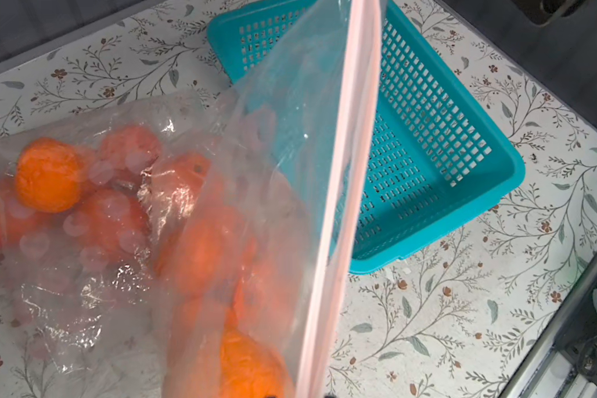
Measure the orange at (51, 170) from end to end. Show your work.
Actual span ~ 6.4 cm
Opposite edges: (44, 211), (57, 140)
Apparent span = sqrt((57 - 44)**2 + (211 - 140)**2) = 72 px
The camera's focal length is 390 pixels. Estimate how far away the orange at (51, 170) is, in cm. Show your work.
Distance = focal length * actual span / apparent span = 390 * 6.4 / 72 = 34.7 cm
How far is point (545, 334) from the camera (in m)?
0.478
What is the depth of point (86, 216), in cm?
39.6
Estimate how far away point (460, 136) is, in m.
0.506
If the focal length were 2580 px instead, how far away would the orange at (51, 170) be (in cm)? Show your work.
Distance = focal length * actual span / apparent span = 2580 * 6.4 / 72 = 229.3 cm
